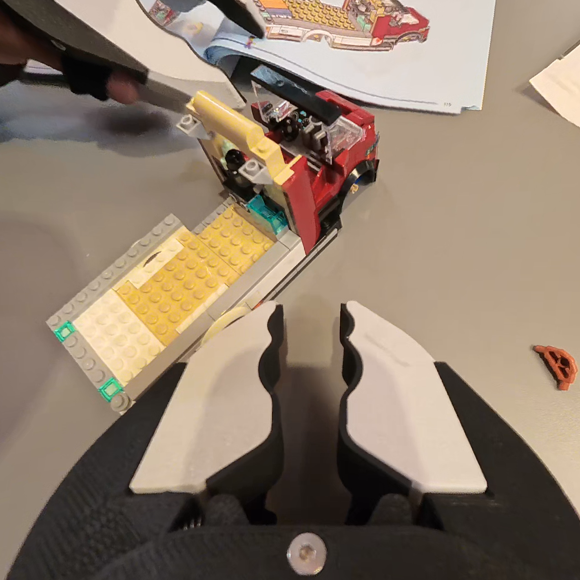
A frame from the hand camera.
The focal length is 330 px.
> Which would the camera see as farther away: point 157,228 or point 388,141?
point 388,141
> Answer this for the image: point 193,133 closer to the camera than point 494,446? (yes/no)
no
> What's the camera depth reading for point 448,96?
about 0.215 m
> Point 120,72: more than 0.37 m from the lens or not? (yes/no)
no
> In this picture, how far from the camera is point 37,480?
about 0.159 m
